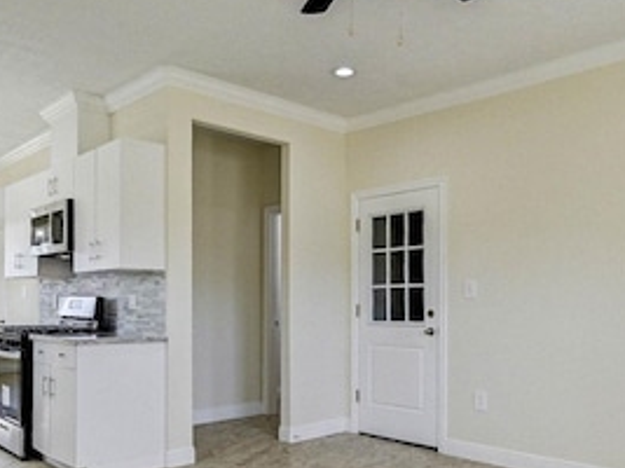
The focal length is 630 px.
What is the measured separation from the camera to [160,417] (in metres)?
4.07

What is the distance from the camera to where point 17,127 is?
5.79m

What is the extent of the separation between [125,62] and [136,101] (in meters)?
0.52

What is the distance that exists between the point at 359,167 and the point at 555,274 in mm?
1966

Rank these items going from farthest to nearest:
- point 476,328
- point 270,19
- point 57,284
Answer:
point 57,284 → point 476,328 → point 270,19

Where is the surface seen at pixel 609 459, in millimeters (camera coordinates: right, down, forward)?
(1803, 1390, 3754)

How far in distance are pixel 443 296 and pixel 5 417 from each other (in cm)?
344

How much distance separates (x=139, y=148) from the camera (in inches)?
171

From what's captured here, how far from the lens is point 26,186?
18.8 feet

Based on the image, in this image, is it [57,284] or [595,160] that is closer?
[595,160]

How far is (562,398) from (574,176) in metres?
1.43

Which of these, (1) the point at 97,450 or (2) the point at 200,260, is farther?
(2) the point at 200,260

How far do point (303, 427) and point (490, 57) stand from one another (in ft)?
9.93

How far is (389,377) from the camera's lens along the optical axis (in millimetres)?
5031

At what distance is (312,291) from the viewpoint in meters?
5.18

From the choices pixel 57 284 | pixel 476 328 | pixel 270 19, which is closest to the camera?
pixel 270 19

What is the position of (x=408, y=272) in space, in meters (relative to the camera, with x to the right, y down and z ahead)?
(0.75, 0.33, 5.02)

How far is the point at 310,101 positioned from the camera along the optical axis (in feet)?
16.7

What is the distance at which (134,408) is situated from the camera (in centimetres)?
396

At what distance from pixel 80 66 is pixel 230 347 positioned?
2936 mm

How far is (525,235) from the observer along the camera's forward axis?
4.34 metres

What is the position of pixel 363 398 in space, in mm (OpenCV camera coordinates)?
(430, 1421, 5208)

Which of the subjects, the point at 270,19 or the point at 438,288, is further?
the point at 438,288
